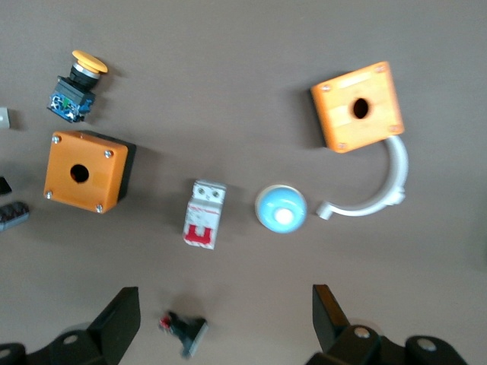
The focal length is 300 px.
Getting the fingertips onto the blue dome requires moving 5cm to the right, 1cm up and 20cm forward.
